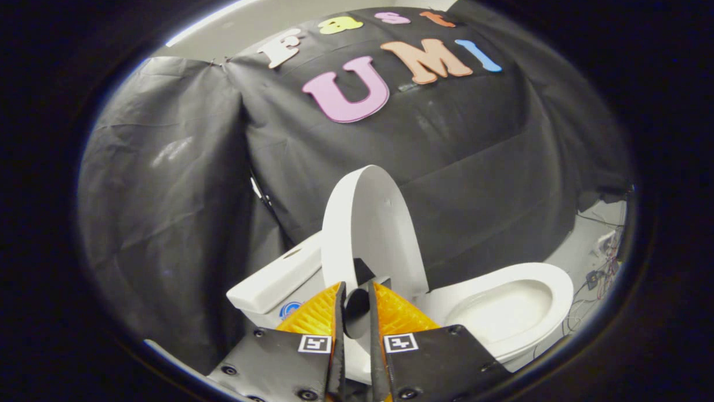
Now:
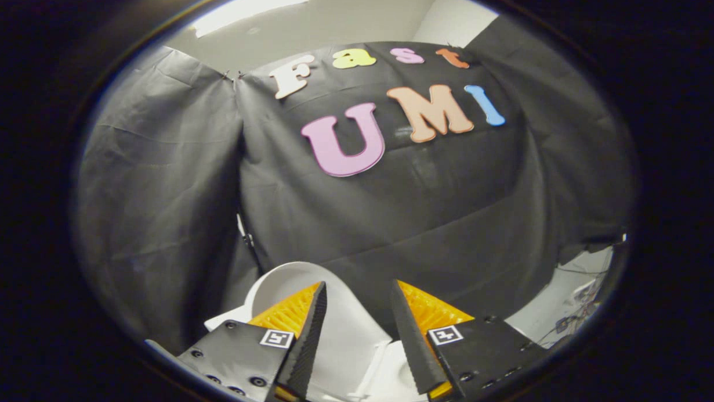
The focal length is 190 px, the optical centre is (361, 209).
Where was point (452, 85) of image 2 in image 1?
[443, 39]
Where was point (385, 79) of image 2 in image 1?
[376, 37]
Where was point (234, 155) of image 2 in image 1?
[237, 123]
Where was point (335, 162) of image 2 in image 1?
[342, 110]
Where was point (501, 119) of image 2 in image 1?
[497, 67]
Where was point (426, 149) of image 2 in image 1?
[430, 91]
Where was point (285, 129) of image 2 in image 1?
[285, 91]
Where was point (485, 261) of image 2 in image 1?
[506, 199]
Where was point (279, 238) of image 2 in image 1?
[297, 190]
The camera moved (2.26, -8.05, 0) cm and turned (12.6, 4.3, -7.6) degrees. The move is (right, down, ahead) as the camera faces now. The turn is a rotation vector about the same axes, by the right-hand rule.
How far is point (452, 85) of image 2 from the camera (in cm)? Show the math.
Match in image 1: (443, 39)
Lens distortion: too large to triangulate
Estimated depth ≈ 65.4 cm
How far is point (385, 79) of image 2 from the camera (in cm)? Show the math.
Match in image 1: (376, 37)
Lens distortion: too large to triangulate
Estimated depth ≈ 64.9 cm
